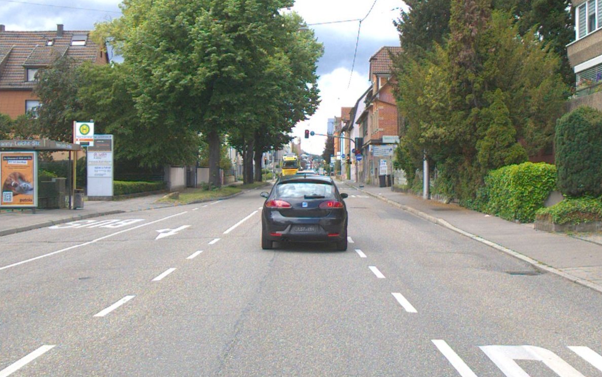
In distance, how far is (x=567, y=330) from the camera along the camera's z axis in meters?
8.10

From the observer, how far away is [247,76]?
2036 inches

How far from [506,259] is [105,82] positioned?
42911 mm

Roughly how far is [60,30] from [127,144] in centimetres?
2480

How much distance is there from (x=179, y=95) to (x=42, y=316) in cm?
4057

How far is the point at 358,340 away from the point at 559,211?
45.1 ft

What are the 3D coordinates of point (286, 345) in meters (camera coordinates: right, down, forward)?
(-0.13, 1.28, 7.01)

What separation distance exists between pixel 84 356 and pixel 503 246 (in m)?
12.1

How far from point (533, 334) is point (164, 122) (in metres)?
49.5

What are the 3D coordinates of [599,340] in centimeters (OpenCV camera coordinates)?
(275, 133, 753)

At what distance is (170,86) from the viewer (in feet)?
155

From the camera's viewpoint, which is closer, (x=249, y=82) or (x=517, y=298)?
(x=517, y=298)

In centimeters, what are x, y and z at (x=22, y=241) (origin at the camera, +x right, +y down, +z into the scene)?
(-701, 128, 2064)

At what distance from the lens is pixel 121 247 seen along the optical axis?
18473 millimetres

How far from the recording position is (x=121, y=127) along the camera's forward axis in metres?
53.7

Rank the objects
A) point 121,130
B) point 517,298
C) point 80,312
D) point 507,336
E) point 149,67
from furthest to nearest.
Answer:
1. point 121,130
2. point 149,67
3. point 517,298
4. point 80,312
5. point 507,336

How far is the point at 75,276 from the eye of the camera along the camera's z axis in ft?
41.3

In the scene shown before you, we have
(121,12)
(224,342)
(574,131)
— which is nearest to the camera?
(224,342)

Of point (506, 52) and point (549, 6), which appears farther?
point (549, 6)

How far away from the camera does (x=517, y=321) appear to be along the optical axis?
28.3 ft

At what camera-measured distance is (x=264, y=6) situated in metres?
49.0

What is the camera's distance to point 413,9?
36.1m

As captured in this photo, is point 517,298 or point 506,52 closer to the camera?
point 517,298
